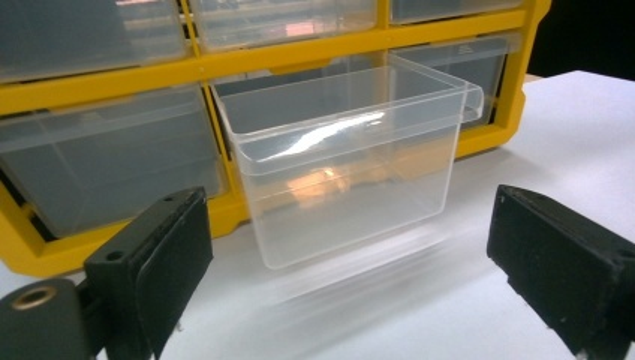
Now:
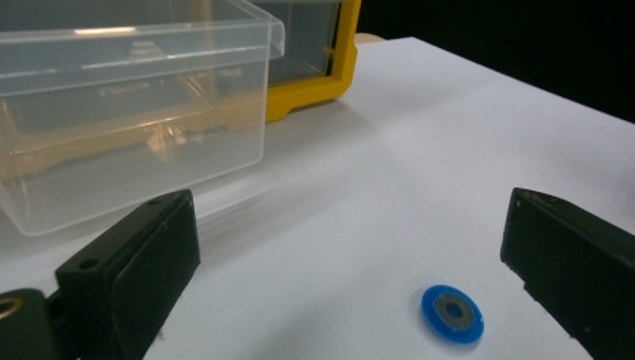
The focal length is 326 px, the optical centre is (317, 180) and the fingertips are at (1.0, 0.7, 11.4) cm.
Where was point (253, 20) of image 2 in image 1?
[452, 89]
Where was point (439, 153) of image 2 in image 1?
out of view
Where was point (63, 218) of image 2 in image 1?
[290, 255]
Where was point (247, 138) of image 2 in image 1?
[423, 189]
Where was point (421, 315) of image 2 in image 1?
out of view
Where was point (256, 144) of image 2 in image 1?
[435, 195]
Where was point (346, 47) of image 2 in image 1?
[513, 95]
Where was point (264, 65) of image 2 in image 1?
[455, 125]
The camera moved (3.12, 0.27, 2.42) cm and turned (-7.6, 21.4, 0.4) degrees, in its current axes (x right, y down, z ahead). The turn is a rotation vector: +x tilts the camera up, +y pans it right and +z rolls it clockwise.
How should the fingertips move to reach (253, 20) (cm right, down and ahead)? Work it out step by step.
Same point in image 1: (452, 89)
Lens distortion: small
Without the rotation = (452, 89) rotated by (7.6, -21.4, -0.4) degrees = (325, 49)
Parallax in x = 325 - 253 = 72 px
Pixels from centre = 325 - 317 = 8 px
Depth = (focal length * move right - pixels from centre * move ahead) / parallax = (326 * 3.12 - 8 * 2.42) / 72 = (1017.12 - 19.36) / 72 = 997.76 / 72 = 13.9 cm
Right of the camera = (x - centre x) * depth / focal length = (253 - 317) * 13.9 / 326 = -2.7 cm
Down from the camera = (y - centre y) * depth / focal length = (20 - 180) * 13.9 / 326 = -6.8 cm
From the fingertips = (right, down, depth) - fingertips = (-2.7, -6.8, 13.9) - (1.0, 0.7, 11.4) = (-3.7, -7.5, 2.5) cm
Would closing now pinch that exact spot? no
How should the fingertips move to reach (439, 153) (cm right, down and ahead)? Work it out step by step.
Same point in image 1: out of view, so can't triangulate
Depth by eye ≈ 27.3 cm
Right of the camera = (x - centre x) * depth / focal length = (439 - 317) * 27.3 / 326 = 10.2 cm
Down from the camera = (y - centre y) * depth / focal length = (153 - 180) * 27.3 / 326 = -2.3 cm
From the fingertips = (right, down, depth) - fingertips = (10.2, -2.3, 27.3) - (1.0, 0.7, 11.4) = (9.2, -3.0, 15.9) cm
Would closing now pinch that exact spot? no
